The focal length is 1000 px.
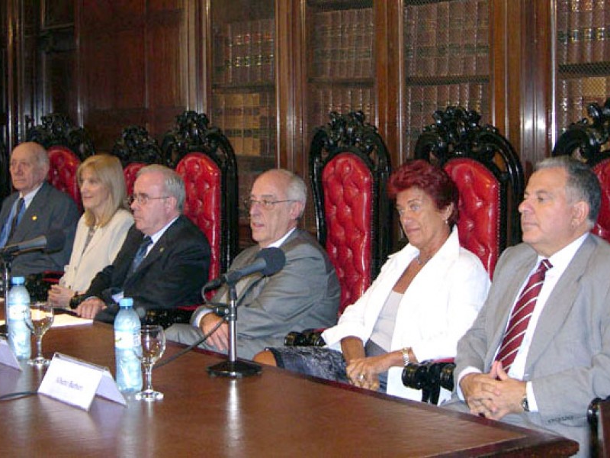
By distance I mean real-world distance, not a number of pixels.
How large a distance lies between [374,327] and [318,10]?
2.20m

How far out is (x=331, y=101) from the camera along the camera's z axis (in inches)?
205

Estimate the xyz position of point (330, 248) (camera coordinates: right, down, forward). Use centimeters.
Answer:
(11, 8, 428)

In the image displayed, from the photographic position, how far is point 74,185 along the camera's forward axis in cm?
595

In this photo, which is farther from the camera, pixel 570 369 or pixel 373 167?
pixel 373 167

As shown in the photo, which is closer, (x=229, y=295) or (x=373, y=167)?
(x=229, y=295)

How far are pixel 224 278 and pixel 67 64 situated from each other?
4854mm

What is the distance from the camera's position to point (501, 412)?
281 cm

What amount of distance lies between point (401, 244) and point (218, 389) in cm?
205

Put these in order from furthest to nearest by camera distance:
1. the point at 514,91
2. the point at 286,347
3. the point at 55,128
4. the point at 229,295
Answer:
the point at 55,128 → the point at 514,91 → the point at 286,347 → the point at 229,295

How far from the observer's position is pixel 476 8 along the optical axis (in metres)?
4.47

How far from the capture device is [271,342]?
12.9 feet

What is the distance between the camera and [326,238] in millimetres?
4305

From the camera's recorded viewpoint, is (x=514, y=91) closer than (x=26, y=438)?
No

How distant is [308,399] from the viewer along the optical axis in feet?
7.77

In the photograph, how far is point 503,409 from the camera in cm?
281

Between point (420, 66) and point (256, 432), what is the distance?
3002mm

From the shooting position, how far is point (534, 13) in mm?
4252

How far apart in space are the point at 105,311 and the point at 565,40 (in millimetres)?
2269

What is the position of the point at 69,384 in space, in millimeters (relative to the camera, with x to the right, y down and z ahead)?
(-557, 367, 2364)

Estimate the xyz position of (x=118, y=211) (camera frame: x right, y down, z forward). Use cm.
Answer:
(-98, -9, 524)

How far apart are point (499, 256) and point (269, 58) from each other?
2.47 m

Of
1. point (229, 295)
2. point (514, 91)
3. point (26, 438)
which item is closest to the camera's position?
point (26, 438)
